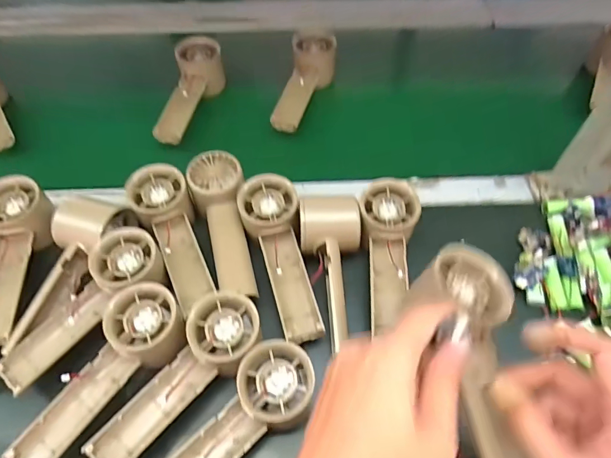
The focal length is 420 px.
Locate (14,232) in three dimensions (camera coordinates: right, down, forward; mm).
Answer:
(-277, 3, 398)

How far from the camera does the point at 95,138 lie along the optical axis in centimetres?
66.4

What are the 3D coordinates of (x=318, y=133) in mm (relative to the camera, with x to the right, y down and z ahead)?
(20, -148, 646)

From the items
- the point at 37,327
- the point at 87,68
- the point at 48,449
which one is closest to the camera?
the point at 48,449

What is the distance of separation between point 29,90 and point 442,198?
586 mm

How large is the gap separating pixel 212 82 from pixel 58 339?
14.11 inches

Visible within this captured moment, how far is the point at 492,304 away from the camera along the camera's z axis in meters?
0.280

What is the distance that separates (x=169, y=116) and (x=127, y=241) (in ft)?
0.601

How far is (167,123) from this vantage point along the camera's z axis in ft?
1.610

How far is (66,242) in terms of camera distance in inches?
15.40

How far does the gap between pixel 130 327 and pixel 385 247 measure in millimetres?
234

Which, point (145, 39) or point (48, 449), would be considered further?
point (145, 39)

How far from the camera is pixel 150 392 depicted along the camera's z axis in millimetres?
330

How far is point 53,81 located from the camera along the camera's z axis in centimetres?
61.8

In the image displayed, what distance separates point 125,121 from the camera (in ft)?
2.267

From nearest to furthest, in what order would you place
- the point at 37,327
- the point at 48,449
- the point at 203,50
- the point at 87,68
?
the point at 48,449, the point at 37,327, the point at 203,50, the point at 87,68

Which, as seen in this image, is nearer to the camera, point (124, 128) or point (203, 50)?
point (203, 50)

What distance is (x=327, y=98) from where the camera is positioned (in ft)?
2.036

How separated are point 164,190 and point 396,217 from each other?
23.0 centimetres

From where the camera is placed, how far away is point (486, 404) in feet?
0.842

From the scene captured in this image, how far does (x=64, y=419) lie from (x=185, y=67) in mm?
418

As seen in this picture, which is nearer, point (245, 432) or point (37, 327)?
point (245, 432)

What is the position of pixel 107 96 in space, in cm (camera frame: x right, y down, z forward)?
(-31.5, -21.1, 66.6)
